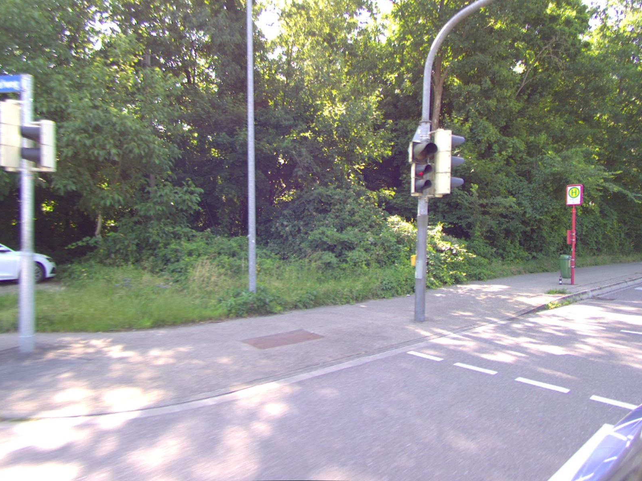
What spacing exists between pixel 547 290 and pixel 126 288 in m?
10.8

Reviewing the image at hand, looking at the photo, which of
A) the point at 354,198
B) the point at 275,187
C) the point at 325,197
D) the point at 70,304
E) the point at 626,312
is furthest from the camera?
the point at 275,187

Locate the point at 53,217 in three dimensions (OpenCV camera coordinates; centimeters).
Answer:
(-1190, -99, 1714)

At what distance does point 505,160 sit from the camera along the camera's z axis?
20.7m

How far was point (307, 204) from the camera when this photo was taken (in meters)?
15.6

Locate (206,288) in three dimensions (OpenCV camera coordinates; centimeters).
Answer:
(-251, 102, 864)

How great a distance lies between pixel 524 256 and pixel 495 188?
324 cm

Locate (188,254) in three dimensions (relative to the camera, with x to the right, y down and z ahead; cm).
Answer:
(-379, 37, 1118)

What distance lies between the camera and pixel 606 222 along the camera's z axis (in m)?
25.2

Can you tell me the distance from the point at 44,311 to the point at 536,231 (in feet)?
65.1

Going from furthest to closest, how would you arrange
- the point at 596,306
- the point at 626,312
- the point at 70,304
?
1. the point at 596,306
2. the point at 626,312
3. the point at 70,304

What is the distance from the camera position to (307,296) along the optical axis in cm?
883

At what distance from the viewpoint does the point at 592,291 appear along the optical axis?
11.6 metres

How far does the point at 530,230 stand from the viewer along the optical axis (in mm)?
19311

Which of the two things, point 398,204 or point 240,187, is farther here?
point 398,204

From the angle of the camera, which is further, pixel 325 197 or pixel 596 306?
pixel 325 197

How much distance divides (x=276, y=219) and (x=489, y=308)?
8669 millimetres

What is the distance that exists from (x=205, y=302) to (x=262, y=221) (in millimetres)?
10867

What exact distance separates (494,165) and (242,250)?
11.0m

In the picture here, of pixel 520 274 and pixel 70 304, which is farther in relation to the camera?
pixel 520 274

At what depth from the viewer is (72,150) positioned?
10535 millimetres

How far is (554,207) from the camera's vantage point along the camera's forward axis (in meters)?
19.7

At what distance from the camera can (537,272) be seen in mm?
16577
